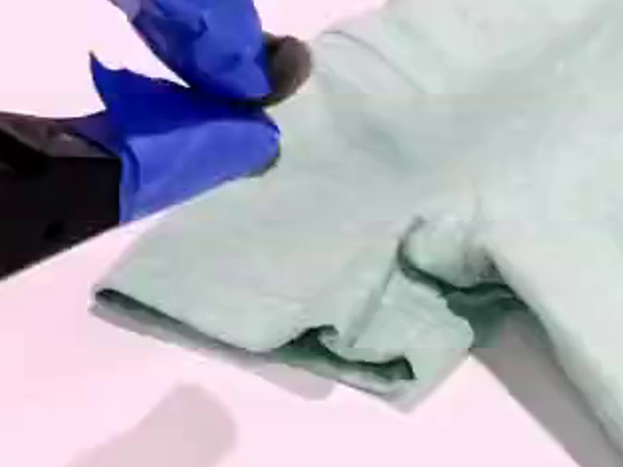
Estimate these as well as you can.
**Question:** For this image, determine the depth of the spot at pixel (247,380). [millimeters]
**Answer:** around 143 mm

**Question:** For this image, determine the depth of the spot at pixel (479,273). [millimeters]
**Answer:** around 145 mm

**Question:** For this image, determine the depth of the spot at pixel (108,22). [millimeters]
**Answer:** around 264 mm

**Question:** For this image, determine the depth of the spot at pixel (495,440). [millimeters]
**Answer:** around 127 mm

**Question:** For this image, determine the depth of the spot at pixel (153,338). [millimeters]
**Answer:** around 153 mm

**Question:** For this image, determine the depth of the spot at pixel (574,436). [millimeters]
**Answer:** around 125 mm

